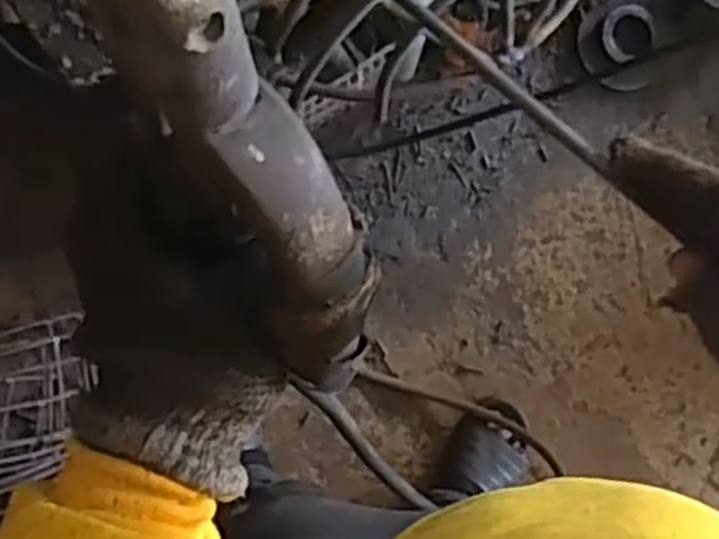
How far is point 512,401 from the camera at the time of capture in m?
1.28

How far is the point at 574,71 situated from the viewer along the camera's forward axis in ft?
4.31

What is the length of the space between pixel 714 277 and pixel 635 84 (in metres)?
1.14

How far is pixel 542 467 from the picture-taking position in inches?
48.80

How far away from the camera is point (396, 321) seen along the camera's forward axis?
128.4cm

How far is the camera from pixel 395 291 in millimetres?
1281

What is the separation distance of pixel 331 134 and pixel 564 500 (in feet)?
3.10

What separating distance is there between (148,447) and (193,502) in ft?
0.09

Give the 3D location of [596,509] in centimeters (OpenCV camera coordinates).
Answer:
(9.2, 9.3, 34.7)

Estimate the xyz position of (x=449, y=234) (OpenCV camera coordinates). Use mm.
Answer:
(129, -49, 1294)

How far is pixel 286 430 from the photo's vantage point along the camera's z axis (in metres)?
1.27

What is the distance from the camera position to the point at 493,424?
4.059 ft

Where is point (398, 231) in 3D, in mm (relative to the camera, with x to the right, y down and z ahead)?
(57, -53, 1291)

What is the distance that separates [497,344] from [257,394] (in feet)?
3.27

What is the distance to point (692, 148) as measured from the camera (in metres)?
1.32

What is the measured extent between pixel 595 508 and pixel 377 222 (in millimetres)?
959

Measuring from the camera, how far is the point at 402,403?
1.27 m
